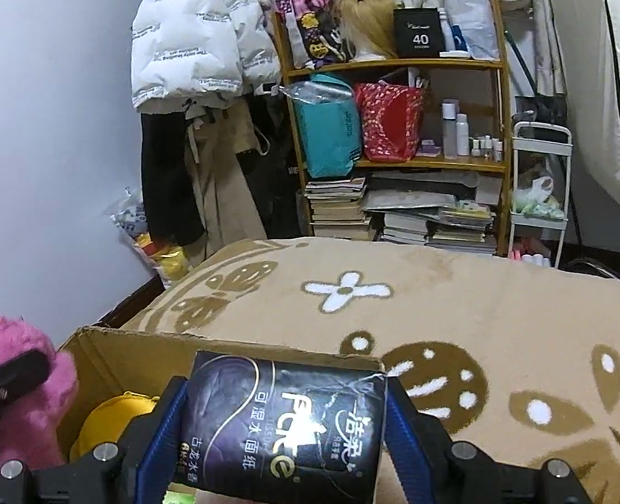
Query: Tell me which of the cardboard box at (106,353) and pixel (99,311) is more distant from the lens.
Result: pixel (99,311)
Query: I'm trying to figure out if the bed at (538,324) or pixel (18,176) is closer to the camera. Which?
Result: the bed at (538,324)
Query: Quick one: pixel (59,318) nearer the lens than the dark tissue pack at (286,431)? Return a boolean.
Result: false
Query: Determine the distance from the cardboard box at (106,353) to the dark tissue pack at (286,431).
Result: approx. 9.0 inches
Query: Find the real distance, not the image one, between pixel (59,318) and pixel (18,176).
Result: approx. 19.7 inches
